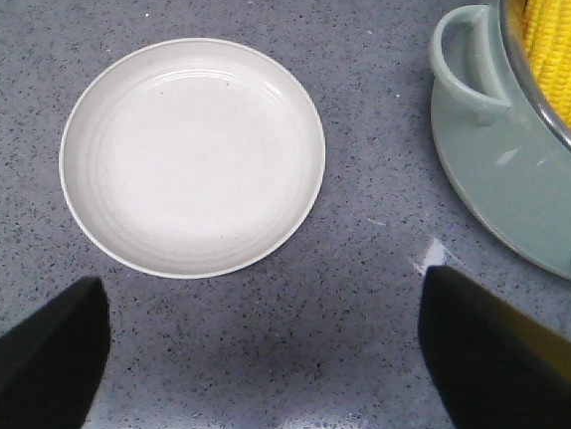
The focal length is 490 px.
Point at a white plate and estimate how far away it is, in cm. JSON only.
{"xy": [193, 146], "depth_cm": 38.7}
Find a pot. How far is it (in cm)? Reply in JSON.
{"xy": [518, 168], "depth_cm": 29.2}
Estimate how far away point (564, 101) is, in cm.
30.9
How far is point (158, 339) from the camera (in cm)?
34.0
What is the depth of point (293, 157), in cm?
38.0
